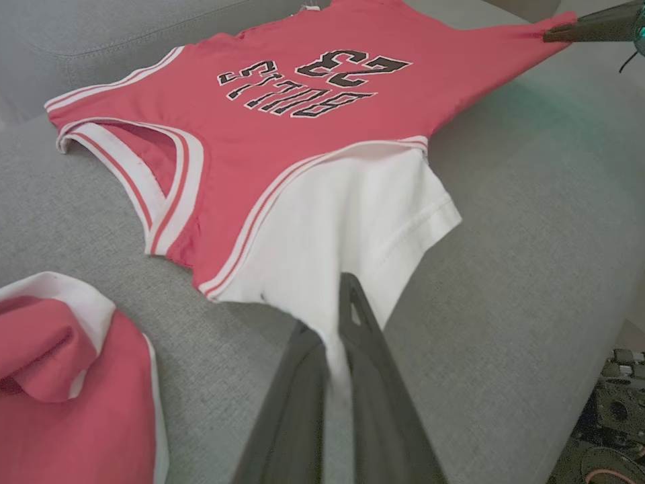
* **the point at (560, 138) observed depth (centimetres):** 34
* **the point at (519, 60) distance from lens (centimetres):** 31
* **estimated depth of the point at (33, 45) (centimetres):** 43
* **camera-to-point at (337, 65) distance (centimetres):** 33
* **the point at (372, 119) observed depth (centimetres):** 27
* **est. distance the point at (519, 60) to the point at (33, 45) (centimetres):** 58
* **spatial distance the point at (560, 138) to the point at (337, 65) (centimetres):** 25
